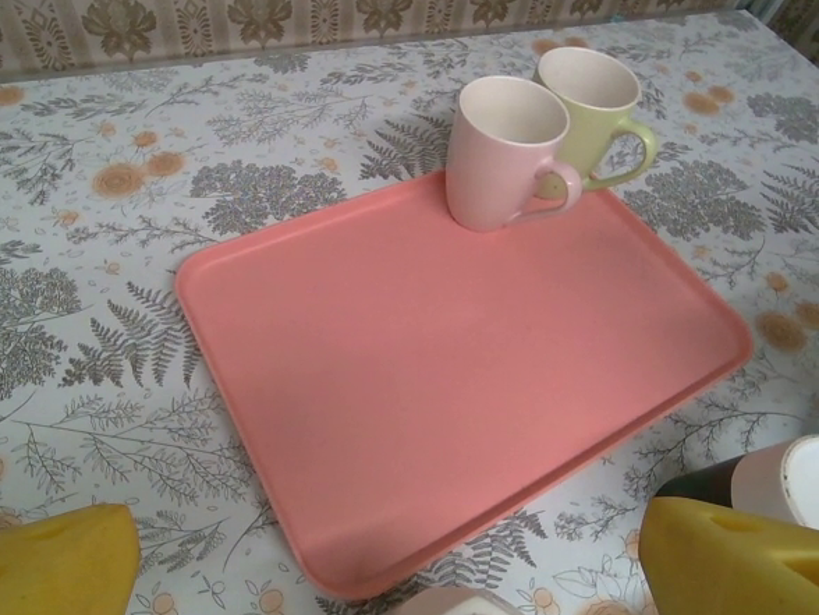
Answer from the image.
[request] Is the mug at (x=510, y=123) located right of the jaws in this frame?
a) No
b) Yes
[reply] b
[request] Robot gripper question: is the pink rectangular tray at (x=418, y=371) more than 40 centimetres from the fingertips in a straight line?
a) Yes
b) No
[reply] b
[request] Is it true that advancing the gripper 20 centimetres would make its fingertips overshoot the mug?
a) Yes
b) No
[reply] b
[request] To get to the pink rectangular tray at (x=418, y=371), what vertical direction in the photo does the mug need to move in?
a) up
b) down
[reply] b
